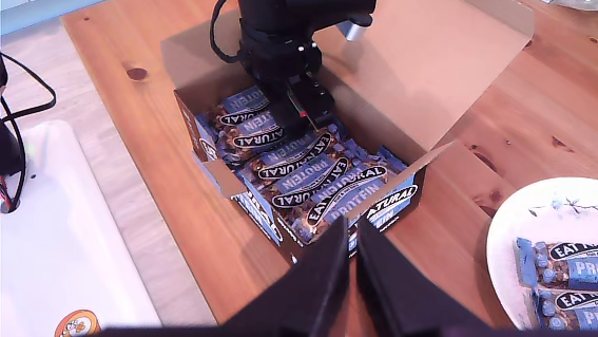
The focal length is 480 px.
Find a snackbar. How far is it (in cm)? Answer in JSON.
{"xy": [563, 265], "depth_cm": 41.9}
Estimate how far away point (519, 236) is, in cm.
45.4
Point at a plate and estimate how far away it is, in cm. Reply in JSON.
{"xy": [575, 209], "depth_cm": 47.1}
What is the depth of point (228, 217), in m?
0.491
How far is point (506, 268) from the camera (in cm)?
42.9
